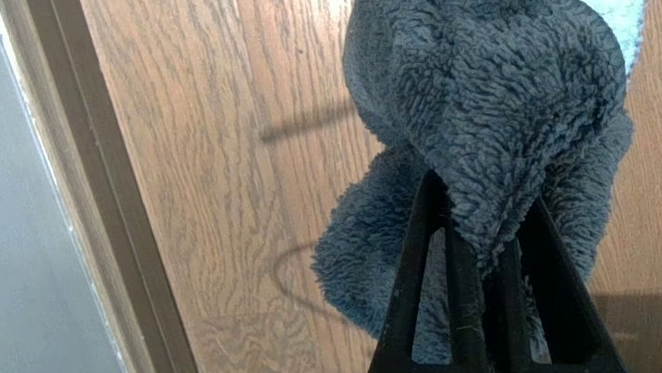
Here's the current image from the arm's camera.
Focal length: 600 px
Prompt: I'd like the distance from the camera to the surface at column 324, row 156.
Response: 50 centimetres

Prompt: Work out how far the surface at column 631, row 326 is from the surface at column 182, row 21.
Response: 46 centimetres

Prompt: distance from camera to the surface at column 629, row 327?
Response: 52 centimetres

